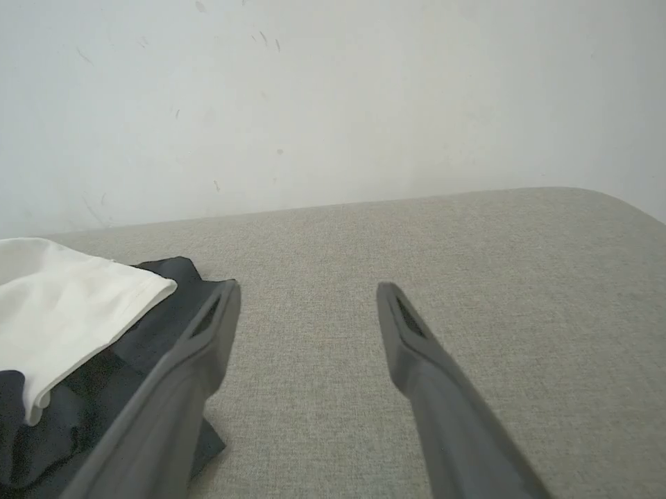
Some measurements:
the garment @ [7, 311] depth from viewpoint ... 23.4 cm
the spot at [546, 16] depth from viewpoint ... 44.6 cm
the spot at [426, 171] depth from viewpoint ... 55.8 cm
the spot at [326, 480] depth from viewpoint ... 17.2 cm
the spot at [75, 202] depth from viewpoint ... 59.3 cm
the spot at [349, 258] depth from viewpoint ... 32.0 cm
